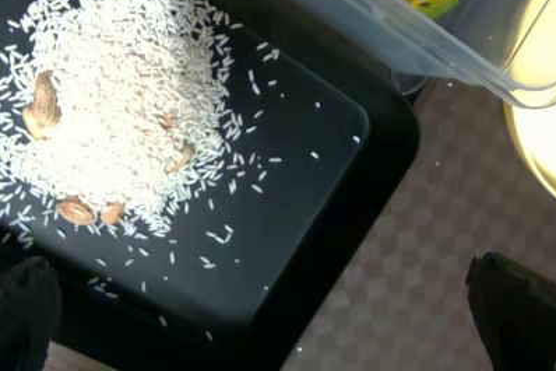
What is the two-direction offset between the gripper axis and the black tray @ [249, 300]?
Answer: In the wrist camera view, aligning the jaws with the black tray @ [249, 300] takes a move of 6 mm to the left and 140 mm down.
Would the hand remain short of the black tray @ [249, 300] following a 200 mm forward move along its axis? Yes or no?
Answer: no
